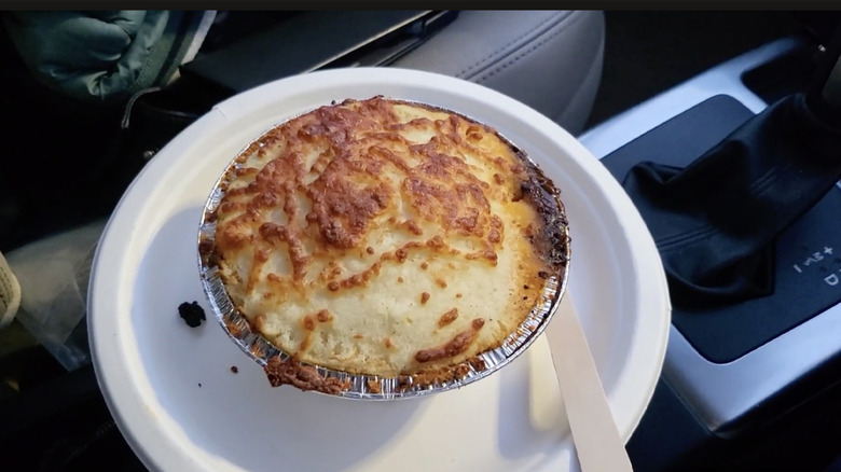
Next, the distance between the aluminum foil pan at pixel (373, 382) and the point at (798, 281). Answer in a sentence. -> Going straight from the aluminum foil pan at pixel (373, 382) to the point at (798, 281) covers 216 mm.
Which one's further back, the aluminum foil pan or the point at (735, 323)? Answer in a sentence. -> Given the aluminum foil pan and the point at (735, 323), the farther one from the lens is the point at (735, 323).
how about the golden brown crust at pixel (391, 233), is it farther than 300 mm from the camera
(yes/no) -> Yes.
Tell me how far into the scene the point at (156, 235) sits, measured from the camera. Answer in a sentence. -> Along the camera's viewing axis, the point at (156, 235) is 484 mm out.
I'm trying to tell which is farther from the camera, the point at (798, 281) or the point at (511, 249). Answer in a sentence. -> Comparing the point at (798, 281) with the point at (511, 249), the object at greater depth is the point at (798, 281).
